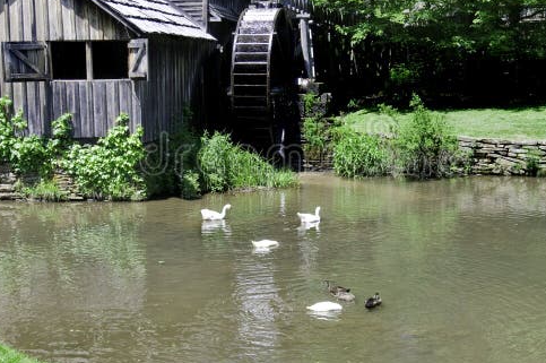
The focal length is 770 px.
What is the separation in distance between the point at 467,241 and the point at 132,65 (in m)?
7.22

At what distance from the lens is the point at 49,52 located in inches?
611

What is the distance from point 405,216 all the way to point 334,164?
190 inches

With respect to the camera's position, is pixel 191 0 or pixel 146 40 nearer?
pixel 146 40

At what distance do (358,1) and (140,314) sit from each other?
615 inches

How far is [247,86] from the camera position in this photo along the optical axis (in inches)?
708

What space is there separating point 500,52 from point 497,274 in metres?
15.6

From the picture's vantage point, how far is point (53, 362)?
7.64 m

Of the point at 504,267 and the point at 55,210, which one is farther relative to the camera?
the point at 55,210

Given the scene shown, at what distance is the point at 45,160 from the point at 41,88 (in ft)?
4.69

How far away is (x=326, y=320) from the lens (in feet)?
28.7

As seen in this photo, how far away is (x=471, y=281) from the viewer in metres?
10.2

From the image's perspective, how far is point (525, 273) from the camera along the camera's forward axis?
10.5 meters

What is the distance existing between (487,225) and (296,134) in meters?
8.10

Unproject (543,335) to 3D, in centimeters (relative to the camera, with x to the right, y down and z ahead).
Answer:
(291, 165, 826)

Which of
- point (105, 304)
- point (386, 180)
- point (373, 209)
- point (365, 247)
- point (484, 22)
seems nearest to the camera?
point (105, 304)

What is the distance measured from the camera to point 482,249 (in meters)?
11.8

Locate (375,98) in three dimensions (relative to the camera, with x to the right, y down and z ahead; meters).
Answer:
(3.33, -2.67, 24.75)

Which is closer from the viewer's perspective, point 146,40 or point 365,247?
point 365,247

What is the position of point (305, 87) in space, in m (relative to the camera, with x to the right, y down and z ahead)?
(0.81, -2.33, 19.02)

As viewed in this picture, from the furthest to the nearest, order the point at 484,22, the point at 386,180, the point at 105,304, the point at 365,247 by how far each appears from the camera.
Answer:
the point at 484,22 > the point at 386,180 > the point at 365,247 > the point at 105,304

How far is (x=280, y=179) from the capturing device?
17.1m

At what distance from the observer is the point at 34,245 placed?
483 inches
